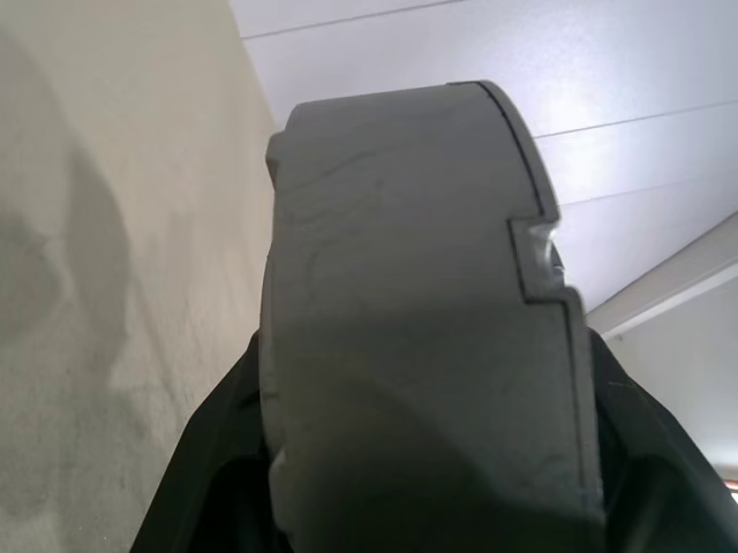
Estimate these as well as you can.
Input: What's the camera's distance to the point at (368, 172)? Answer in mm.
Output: 67 mm.
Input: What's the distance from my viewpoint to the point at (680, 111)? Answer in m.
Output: 0.757 m.
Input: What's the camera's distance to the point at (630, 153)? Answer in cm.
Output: 80.7 cm.
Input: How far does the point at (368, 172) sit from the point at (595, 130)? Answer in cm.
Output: 83.2 cm.
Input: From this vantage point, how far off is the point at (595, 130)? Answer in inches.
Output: 30.1 in.
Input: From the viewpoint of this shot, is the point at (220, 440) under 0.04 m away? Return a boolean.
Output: False
